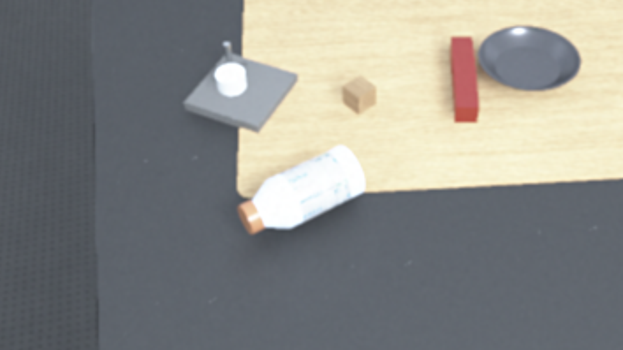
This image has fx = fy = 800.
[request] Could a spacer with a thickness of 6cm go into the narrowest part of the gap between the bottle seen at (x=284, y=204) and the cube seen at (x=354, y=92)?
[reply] yes
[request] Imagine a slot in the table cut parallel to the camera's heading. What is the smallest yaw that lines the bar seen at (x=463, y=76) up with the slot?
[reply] 7 degrees
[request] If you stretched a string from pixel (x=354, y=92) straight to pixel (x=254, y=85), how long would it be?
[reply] 12cm
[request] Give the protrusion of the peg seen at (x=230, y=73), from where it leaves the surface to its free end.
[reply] 2cm
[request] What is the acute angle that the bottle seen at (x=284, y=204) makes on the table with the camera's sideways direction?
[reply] 31 degrees
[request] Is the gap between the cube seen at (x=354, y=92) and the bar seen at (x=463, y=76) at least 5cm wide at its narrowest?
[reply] yes
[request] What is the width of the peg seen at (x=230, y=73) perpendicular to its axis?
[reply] 3cm
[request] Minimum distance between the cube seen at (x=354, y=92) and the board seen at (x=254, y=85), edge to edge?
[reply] 6cm
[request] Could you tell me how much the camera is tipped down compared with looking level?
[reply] 48 degrees
